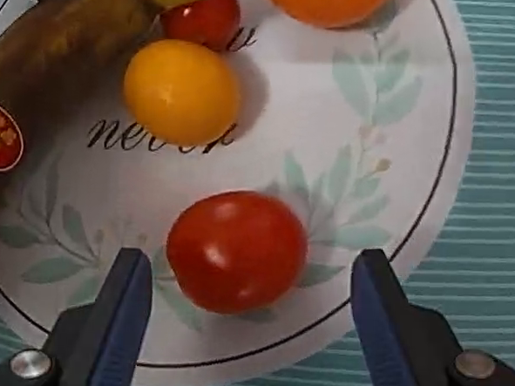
Input: If the banana were nudged slightly rightward in the image, would it get farther sideways from the red cherry tomato at (x=236, y=248)?
Output: no
Input: In a photo editor, should I drag the banana right or left to bring it horizontally closer to the red cherry tomato at (x=236, y=248)?
Output: right
Input: Sweeping upward from the bottom border of the picture, would the banana be reached before the red cherry tomato at (x=236, y=248)?
Output: no
Input: If you read the image row by row starting at the bottom edge, which of the red cherry tomato at (x=236, y=248) or the banana comes up first?
Output: the red cherry tomato
